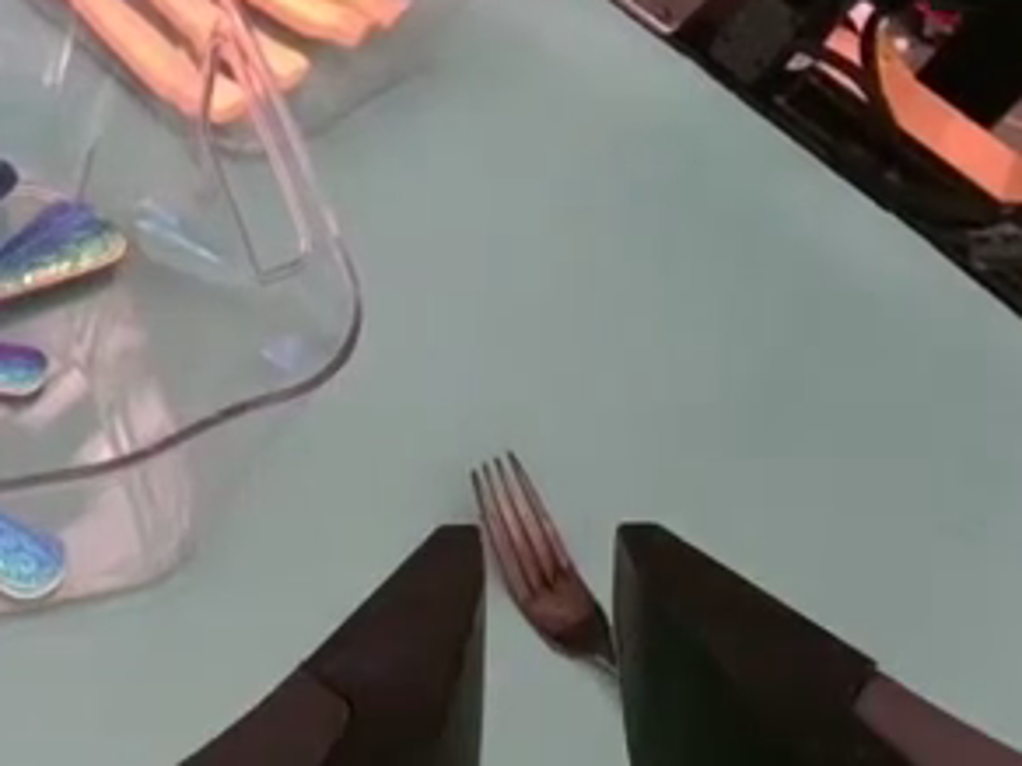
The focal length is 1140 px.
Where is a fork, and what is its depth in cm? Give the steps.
Pixel: (554, 599)
Endpoints: (482, 468), (587, 658)
Apparent size = sqrt((587 - 482)^2 + (658 - 468)^2) = 217 px
Actual size: about 6.9 cm
Distance = focal length * actual size / apparent size = 1140 * 6.9 / 217 = 36.2 cm
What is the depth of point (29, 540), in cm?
30.3
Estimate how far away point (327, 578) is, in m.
0.33
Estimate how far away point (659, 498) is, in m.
0.40
